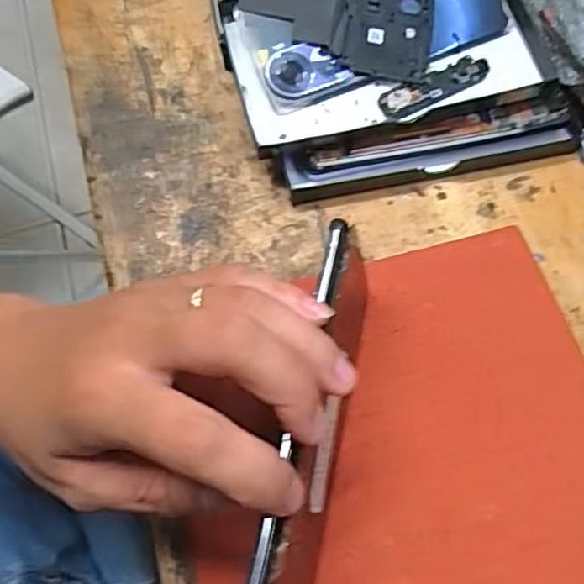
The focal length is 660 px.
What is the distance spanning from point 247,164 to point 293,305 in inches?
5.90

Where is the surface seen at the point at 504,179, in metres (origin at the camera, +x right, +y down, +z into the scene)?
(0.123, -0.066, 0.372)

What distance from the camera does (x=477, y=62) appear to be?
1.214 ft

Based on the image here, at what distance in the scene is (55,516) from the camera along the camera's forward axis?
451 mm

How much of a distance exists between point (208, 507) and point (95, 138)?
0.233m

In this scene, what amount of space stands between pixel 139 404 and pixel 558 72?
0.287 meters

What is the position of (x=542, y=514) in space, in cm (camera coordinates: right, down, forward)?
(11.0, 9.6, 30.2)

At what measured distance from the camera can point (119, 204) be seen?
1.203 feet

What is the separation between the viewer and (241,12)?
1.195ft

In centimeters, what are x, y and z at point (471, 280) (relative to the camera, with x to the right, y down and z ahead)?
(9.4, -0.8, 34.3)

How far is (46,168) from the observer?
119.4cm

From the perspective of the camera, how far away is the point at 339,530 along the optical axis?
0.301 meters

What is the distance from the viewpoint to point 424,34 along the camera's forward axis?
1.206 ft

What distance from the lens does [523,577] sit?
0.960 feet

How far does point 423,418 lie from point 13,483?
11.17 inches

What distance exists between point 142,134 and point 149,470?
212 millimetres

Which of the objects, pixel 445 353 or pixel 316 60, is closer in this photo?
pixel 445 353

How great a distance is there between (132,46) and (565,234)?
28.6 cm

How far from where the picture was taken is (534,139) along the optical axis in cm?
36.1
